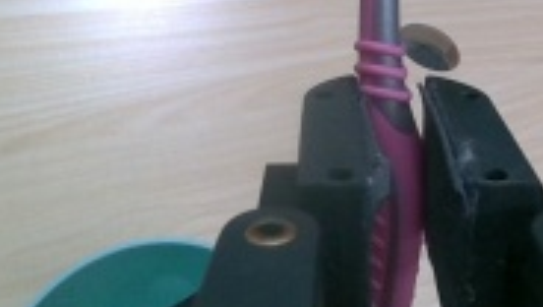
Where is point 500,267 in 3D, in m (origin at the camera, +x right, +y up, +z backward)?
(0.028, -0.014, -0.078)

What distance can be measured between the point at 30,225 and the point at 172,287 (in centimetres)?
11.4

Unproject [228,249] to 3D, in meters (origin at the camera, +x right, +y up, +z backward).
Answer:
(-0.004, -0.010, -0.071)

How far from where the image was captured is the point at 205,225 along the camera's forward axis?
32.9 centimetres

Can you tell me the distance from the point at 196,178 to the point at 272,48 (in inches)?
4.62

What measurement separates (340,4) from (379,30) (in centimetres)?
37.5

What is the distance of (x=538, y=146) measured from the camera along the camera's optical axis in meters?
0.424

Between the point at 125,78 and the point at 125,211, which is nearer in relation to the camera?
the point at 125,211

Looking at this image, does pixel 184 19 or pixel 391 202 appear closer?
pixel 391 202

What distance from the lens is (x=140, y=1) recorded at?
41.6 centimetres

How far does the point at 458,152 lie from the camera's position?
0.084 meters

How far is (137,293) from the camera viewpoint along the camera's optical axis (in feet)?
0.731

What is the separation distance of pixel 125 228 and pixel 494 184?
0.264m

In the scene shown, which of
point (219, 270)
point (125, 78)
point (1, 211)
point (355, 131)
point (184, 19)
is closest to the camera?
point (219, 270)

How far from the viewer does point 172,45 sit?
398 mm

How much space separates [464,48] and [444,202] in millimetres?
413

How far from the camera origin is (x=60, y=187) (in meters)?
0.324

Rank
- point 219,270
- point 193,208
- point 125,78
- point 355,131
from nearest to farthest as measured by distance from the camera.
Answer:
point 219,270
point 355,131
point 193,208
point 125,78

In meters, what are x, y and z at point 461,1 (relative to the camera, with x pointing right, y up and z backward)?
(0.157, 0.125, -0.509)

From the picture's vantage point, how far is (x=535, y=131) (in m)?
0.433

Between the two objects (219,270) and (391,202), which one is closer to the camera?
(219,270)

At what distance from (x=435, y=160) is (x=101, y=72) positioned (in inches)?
12.17

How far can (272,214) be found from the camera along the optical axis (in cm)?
7.6
